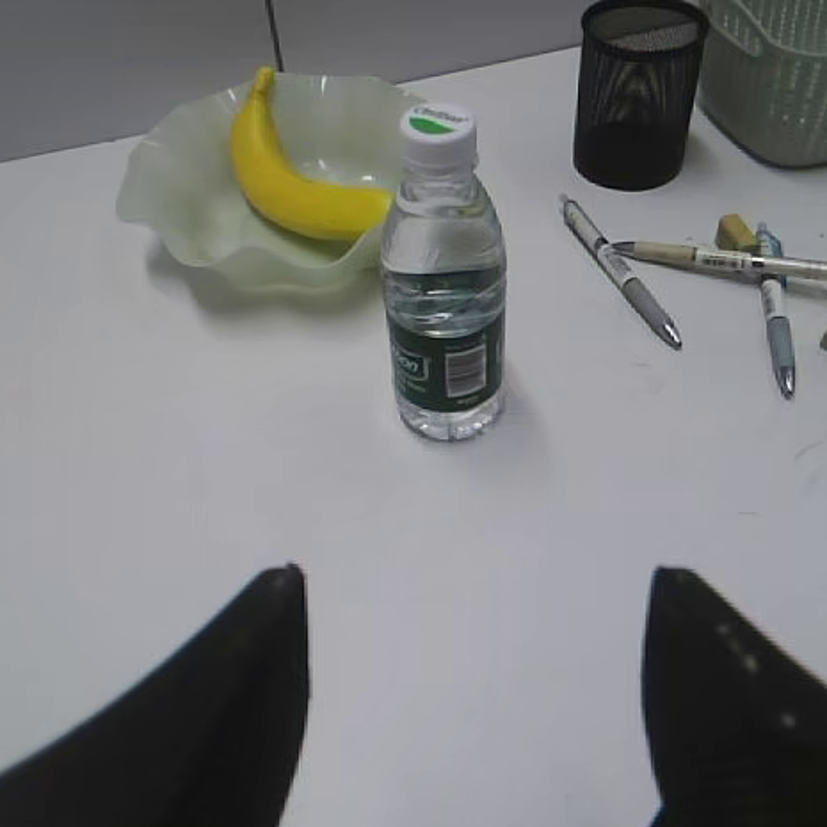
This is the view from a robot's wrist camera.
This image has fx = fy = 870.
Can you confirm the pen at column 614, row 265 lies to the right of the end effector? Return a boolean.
True
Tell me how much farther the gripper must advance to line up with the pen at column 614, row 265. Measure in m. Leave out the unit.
0.426
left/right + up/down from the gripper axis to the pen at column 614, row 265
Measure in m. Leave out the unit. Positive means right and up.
0.092, -0.042
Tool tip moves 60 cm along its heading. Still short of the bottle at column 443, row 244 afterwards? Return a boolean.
False
